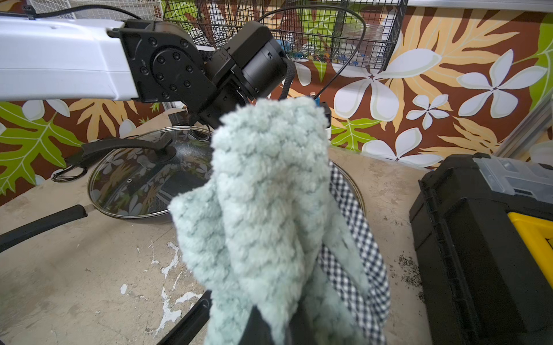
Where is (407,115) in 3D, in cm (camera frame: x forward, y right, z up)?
(57.0, 39.1, 15.4)

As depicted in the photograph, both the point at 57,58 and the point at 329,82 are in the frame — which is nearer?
the point at 57,58

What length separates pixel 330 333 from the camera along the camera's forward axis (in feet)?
0.251

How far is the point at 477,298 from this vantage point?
9.62 inches

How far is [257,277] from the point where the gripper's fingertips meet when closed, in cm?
3.4

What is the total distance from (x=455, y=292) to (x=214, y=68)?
0.418 meters

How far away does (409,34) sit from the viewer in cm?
46.5

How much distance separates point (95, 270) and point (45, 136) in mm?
463

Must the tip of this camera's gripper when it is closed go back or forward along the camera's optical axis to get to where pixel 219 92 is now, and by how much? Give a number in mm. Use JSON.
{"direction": "forward", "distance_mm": 131}

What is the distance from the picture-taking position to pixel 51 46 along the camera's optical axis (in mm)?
152

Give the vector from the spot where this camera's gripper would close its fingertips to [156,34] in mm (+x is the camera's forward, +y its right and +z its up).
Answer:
(73, -104, 162)

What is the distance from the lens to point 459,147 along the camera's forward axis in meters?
0.564

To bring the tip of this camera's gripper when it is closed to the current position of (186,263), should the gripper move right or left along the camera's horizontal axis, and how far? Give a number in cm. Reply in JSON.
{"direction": "left", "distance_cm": 4.1}

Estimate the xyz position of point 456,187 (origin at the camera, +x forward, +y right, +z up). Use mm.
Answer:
(329, 307, -25)

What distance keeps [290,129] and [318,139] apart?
12 mm

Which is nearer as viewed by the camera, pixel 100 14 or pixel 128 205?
pixel 128 205

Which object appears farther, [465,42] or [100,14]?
[100,14]

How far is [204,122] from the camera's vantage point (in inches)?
9.62

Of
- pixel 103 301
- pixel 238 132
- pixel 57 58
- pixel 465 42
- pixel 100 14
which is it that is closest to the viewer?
pixel 238 132

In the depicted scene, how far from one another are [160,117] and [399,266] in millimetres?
937

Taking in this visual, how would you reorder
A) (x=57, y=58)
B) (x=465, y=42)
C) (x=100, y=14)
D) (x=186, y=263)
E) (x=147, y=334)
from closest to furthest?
(x=186, y=263) < (x=57, y=58) < (x=147, y=334) < (x=465, y=42) < (x=100, y=14)

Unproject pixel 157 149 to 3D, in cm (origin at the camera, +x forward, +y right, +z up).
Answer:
(44.2, -26.8, 4.8)

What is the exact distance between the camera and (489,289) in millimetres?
232

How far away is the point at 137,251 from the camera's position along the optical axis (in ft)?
1.344

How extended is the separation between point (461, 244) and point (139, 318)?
1.726ft

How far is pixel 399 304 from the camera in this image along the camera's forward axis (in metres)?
0.346

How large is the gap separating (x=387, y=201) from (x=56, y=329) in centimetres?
70.4
